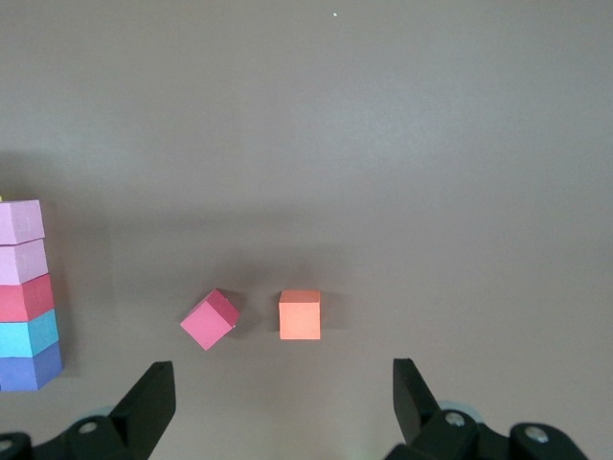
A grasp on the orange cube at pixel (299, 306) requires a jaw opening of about 59 mm.
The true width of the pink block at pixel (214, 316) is 75 mm.
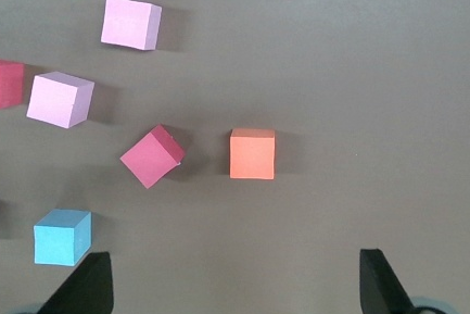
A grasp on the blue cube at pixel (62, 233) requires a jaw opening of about 78 mm.
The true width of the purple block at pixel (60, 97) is 80 mm.
